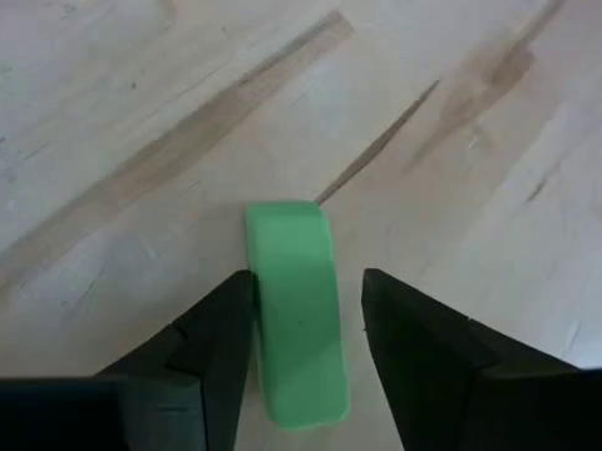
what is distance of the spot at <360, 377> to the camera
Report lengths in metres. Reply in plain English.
Measured from the camera, the spot at <360, 377> is 0.112 m away.
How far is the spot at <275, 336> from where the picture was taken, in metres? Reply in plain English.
The distance between the lens and the spot at <275, 336> is 0.094 m.
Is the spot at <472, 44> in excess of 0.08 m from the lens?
yes
